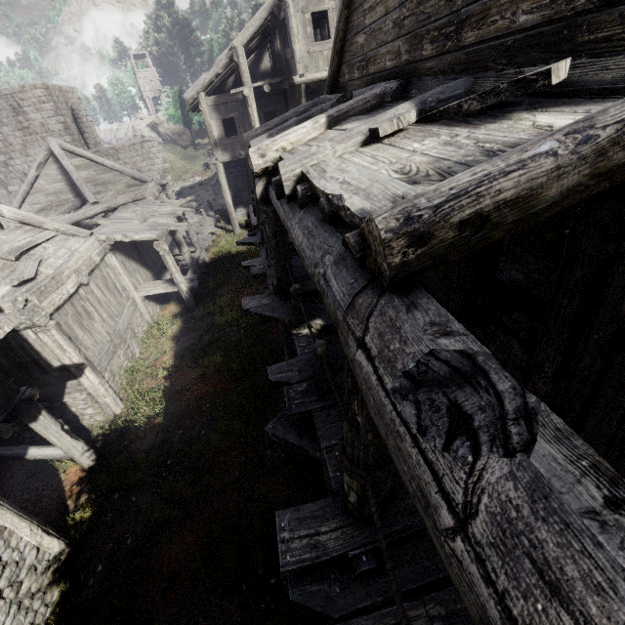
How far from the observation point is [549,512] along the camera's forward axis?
0.77 m

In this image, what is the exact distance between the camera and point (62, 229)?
38.4 feet

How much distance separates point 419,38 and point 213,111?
16.5 metres

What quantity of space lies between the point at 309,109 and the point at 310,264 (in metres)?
7.71

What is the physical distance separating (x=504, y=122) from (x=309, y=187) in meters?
1.72

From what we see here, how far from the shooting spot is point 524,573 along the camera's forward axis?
74 cm

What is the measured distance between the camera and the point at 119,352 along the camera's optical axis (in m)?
11.9

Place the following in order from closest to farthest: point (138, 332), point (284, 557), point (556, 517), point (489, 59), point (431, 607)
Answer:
point (556, 517) < point (431, 607) < point (284, 557) < point (489, 59) < point (138, 332)

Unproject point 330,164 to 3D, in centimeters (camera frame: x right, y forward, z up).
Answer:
(18, 313, 148)

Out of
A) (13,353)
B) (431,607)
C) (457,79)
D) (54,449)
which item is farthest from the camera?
(13,353)

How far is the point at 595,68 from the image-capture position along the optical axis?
7.40ft

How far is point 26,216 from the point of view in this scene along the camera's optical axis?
11297mm

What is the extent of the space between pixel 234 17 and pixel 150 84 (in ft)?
62.1

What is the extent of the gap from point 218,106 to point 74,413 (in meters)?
16.4

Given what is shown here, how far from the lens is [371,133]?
10.9 feet

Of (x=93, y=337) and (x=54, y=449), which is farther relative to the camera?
(x=93, y=337)

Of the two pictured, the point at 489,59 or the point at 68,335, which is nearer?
the point at 489,59

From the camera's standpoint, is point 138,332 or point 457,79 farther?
point 138,332

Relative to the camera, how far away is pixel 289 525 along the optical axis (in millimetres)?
2959

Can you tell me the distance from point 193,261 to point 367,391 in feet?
53.1

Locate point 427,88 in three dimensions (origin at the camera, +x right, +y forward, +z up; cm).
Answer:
(152, 413, 296)

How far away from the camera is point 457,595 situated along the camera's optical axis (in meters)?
2.47

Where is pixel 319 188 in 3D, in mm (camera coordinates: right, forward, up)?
(62, 2633, 1041)
